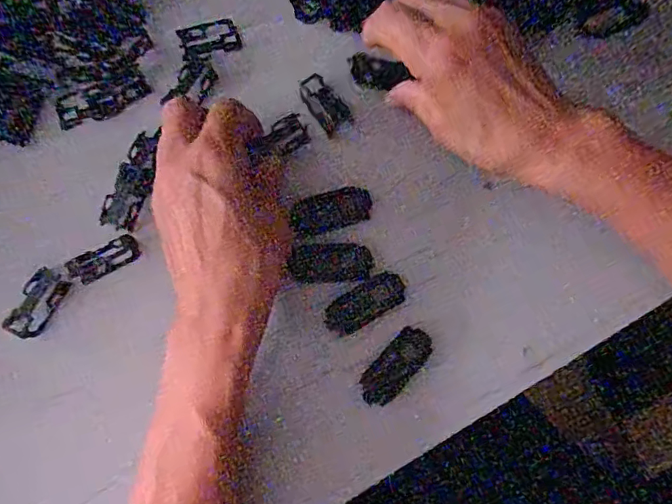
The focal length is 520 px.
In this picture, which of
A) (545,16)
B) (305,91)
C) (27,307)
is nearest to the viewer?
(27,307)

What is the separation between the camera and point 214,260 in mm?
255

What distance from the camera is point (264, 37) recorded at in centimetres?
35.9

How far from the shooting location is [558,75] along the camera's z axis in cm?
37.4

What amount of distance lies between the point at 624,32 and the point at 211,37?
28.9 centimetres

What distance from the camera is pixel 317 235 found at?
1.035ft

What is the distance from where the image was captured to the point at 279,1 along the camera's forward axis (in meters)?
0.359

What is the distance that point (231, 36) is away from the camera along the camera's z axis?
13.99 inches

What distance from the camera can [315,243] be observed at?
12.40 inches

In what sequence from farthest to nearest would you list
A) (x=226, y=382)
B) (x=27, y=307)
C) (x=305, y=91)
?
1. (x=305, y=91)
2. (x=27, y=307)
3. (x=226, y=382)

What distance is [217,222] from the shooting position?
0.254 m

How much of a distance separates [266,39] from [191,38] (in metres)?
0.050

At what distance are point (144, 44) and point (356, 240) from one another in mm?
194

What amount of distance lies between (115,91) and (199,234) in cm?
15.4

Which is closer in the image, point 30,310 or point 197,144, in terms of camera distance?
point 197,144

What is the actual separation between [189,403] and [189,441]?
0.017m

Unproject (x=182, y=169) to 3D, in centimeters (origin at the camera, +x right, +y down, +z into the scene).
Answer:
(-7.6, -4.1, 25.6)

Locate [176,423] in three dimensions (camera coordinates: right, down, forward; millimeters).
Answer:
(-77, 82, 249)

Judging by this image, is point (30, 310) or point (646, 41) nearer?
point (30, 310)

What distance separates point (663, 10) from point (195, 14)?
1.060ft

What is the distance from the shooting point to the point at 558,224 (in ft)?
1.120

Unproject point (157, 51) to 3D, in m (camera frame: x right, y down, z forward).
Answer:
(-0.120, -0.135, 0.349)

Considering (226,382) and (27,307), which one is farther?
(27,307)
